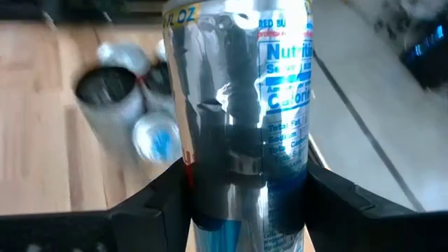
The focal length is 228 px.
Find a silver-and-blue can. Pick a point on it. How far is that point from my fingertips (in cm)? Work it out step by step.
Where the fingertips would meet: at (250, 164), depth ≈ 10.9 cm
Silver-and-blue can: at (241, 105), depth ≈ 6.9 cm
Ahead = object depth − fingertip depth = 6.9 − 10.9 = -4.0 cm
Right of the fingertips ≈ -0.7 cm
Down from the fingertips ≈ -2.5 cm
Straight-line distance = √(ahead² + right² + down²) = √((-4.0)² + (-0.7)² + (-2.5)²) = 4.8 cm
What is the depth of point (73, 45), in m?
0.458
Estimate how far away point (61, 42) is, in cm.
45.3
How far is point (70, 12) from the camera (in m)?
0.471
